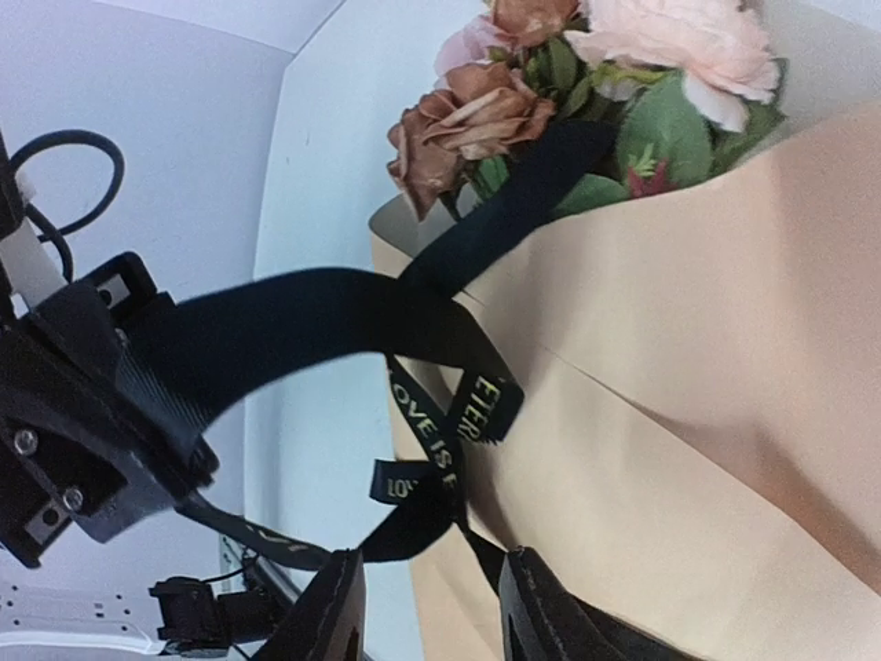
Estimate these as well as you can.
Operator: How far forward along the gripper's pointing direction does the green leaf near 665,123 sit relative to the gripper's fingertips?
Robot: Close to 9.4 cm.
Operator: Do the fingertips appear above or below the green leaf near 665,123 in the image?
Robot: The fingertips appear below the green leaf near 665,123 in the image.
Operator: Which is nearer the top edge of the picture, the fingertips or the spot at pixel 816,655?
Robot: The fingertips are closer to the top edge than the spot at pixel 816,655.
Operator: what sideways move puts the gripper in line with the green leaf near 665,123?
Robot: My estimate is 7.8 cm to the right.
